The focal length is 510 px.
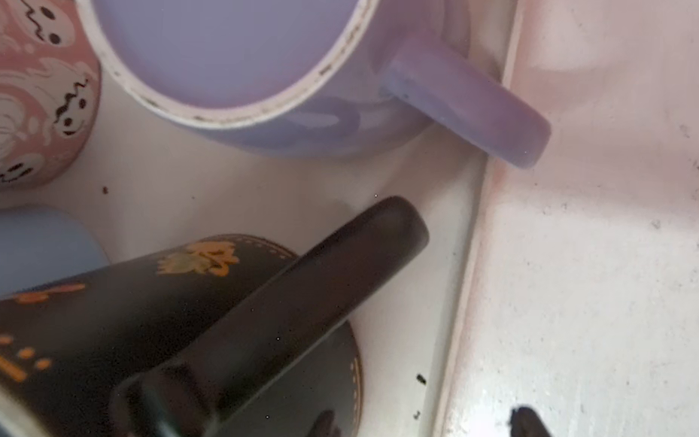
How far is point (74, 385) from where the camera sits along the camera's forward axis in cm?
10.5

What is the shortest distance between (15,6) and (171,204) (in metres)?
0.086

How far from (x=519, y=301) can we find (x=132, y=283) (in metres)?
0.120

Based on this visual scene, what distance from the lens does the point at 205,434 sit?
0.102 meters

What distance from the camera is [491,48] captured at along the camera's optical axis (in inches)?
6.55

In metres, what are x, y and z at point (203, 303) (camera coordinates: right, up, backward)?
(-0.036, -0.019, -0.138)

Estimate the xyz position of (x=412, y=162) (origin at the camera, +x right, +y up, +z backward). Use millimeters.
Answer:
(23, 20, -181)

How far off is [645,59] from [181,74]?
143mm

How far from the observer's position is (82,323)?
118 mm

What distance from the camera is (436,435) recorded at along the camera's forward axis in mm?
188

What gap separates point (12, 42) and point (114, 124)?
4.5cm

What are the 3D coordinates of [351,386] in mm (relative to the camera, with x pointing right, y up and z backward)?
(2, -53, -184)

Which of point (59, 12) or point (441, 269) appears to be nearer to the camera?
point (441, 269)

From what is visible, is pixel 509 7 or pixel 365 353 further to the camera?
pixel 365 353

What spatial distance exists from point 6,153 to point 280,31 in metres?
0.146

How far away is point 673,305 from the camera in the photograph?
16.1 centimetres

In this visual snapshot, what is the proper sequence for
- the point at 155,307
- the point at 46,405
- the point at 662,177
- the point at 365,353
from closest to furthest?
the point at 46,405 → the point at 155,307 → the point at 662,177 → the point at 365,353

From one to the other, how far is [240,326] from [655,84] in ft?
0.476

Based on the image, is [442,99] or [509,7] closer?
[442,99]

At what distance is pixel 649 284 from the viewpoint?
0.162m

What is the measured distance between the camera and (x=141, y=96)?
0.113 metres

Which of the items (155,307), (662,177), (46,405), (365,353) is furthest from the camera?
(365,353)

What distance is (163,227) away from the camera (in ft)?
0.723
